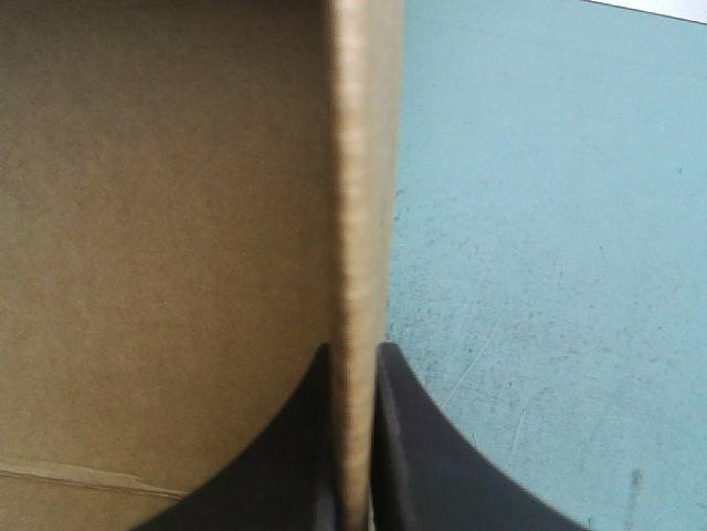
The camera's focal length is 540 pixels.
Prompt: Tell me the distance from the viewpoint to pixel column 520, row 510.
Response: 0.064 meters

Prompt: I need the actual distance from pixel column 536, row 427 to pixel column 702, row 18, not the on-screen one.
Response: 0.363 meters

Prompt: Give the range difference of pixel column 692, row 141 relative to pixel column 536, row 427.
Response: 0.068 meters

Prompt: Which is closest to the camera between pixel column 673, row 121 and pixel column 535, row 483?
Response: pixel column 535, row 483

Prompt: Measure pixel column 535, row 483 to pixel column 76, row 464, straight line.
Response: 0.252 meters

